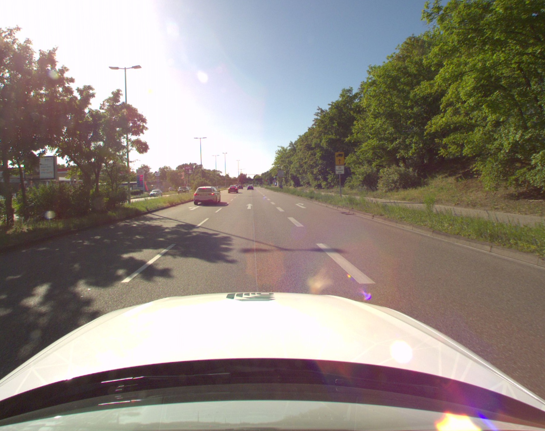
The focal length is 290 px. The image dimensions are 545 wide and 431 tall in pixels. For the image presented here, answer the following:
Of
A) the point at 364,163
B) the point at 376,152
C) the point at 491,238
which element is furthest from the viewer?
the point at 376,152

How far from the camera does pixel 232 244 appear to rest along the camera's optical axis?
7.53m

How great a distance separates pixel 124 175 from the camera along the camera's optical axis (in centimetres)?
1715

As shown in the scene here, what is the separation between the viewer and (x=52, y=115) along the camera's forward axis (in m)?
11.3

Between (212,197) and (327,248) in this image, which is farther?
(212,197)

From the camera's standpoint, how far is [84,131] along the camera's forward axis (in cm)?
1215

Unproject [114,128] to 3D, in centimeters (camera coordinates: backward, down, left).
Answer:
(-1316, -418, 772)

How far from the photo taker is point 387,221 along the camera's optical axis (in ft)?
38.2

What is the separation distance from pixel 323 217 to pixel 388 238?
199 inches

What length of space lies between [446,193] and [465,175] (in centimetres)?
308

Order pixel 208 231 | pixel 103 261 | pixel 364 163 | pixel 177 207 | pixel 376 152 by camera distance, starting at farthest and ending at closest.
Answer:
pixel 376 152 → pixel 364 163 → pixel 177 207 → pixel 208 231 → pixel 103 261

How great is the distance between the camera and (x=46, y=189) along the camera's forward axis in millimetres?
11277

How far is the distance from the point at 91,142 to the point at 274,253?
40.0 feet

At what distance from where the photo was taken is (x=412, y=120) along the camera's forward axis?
65.4ft

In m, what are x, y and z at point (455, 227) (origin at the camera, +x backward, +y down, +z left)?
(-8.33, 0.27, -4.86)

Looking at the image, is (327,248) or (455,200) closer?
(327,248)

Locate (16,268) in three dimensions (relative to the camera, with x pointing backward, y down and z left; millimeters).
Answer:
(-5512, 1047, 5138)

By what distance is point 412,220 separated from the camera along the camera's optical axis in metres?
10.4

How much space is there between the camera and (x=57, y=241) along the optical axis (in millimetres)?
8134

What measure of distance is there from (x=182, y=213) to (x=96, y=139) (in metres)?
5.78

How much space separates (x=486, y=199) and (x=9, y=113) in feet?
62.9

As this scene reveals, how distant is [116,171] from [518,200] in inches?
791
